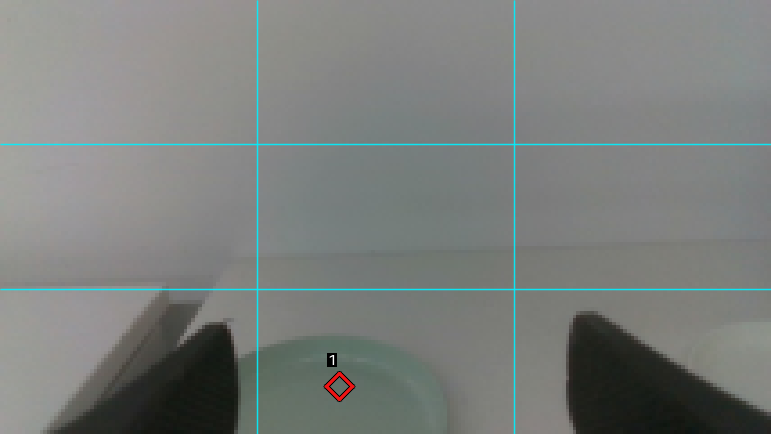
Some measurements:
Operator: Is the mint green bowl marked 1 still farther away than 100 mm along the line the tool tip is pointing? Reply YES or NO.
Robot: YES.
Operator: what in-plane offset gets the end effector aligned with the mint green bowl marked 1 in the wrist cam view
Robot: Left by 40 mm, down by 207 mm.
